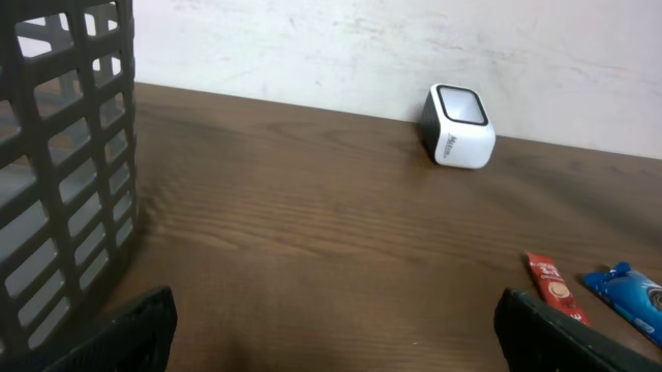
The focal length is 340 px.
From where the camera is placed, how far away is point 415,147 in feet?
1.777

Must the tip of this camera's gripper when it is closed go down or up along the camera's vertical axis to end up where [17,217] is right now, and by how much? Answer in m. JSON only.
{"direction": "up", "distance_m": 0.022}

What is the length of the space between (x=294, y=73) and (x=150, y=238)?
0.371 metres

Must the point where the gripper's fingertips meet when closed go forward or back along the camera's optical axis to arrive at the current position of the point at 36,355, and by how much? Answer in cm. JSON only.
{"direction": "back", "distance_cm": 3.5}

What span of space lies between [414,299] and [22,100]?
0.936 feet

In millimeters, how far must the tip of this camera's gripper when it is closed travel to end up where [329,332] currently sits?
178

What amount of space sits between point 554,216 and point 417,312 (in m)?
0.286

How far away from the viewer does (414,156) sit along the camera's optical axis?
1.689 feet

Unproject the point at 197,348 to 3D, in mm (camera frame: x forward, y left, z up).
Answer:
(227, 93, -110)

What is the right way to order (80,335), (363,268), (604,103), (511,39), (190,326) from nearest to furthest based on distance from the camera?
(80,335) < (190,326) < (363,268) < (511,39) < (604,103)

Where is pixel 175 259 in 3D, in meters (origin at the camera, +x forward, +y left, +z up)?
(0.284, 0.135, -0.062)

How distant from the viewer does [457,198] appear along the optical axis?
0.438 metres

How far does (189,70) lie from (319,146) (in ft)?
0.874

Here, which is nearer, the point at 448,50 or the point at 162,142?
the point at 162,142

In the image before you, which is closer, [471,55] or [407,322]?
[407,322]

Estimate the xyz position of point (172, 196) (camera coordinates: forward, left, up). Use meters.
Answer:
(0.347, 0.167, -0.010)

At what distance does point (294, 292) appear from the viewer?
279mm

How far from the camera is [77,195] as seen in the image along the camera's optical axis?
0.170 m

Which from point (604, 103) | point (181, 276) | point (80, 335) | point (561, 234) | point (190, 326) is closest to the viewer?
point (80, 335)

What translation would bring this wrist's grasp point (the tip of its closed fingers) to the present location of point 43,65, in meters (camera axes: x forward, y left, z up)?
(0.034, 0.111, 0.081)

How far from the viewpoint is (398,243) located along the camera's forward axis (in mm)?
350

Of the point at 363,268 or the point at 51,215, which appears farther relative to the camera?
the point at 363,268

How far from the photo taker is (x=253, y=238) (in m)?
0.321

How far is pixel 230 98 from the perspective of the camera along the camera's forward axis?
568 mm

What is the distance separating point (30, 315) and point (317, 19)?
19.62 inches

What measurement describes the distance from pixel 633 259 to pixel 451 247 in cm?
23.6

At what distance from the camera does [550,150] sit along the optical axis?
24.93 inches
